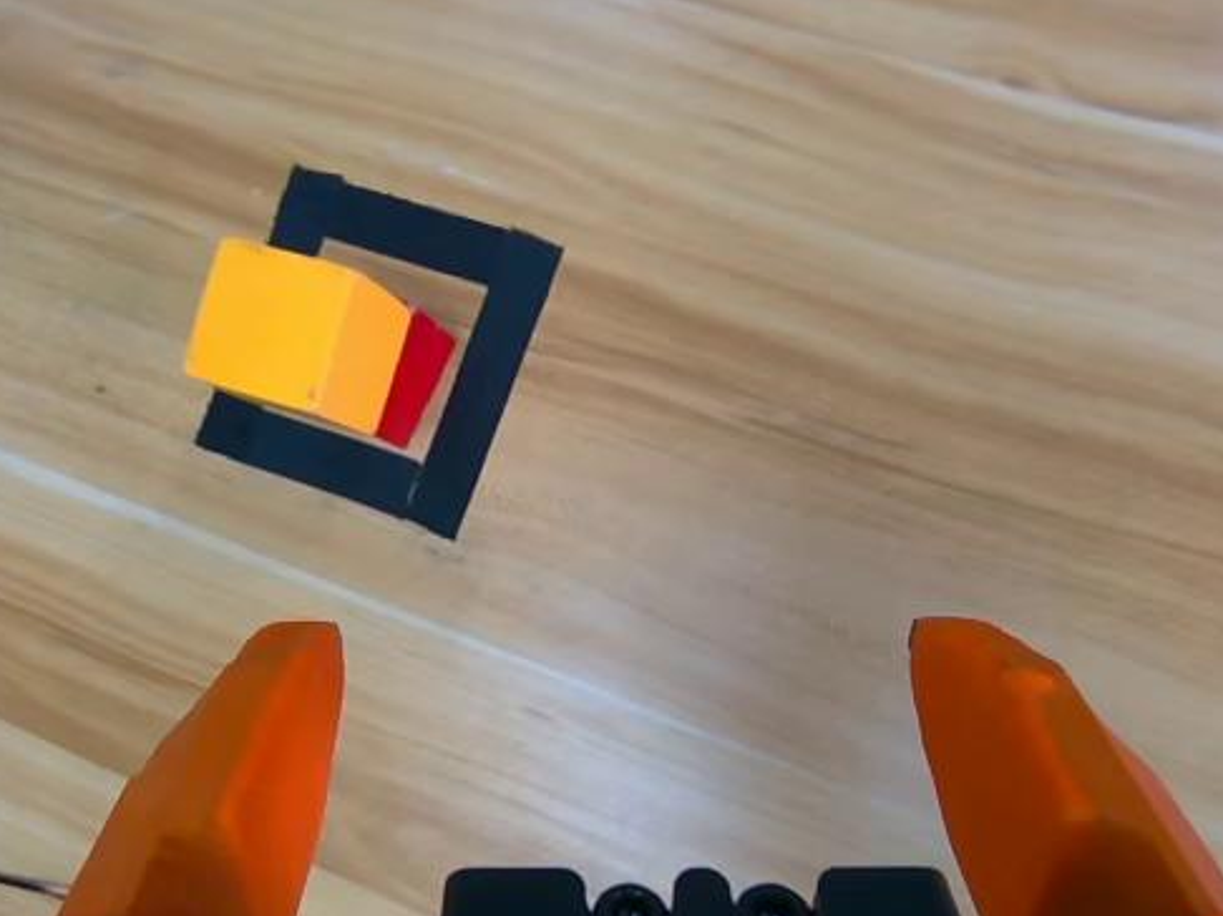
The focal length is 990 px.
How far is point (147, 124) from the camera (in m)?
0.350
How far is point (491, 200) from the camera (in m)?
0.326
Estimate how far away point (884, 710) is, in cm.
30.0
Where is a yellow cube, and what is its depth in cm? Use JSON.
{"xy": [295, 333], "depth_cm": 25.1}
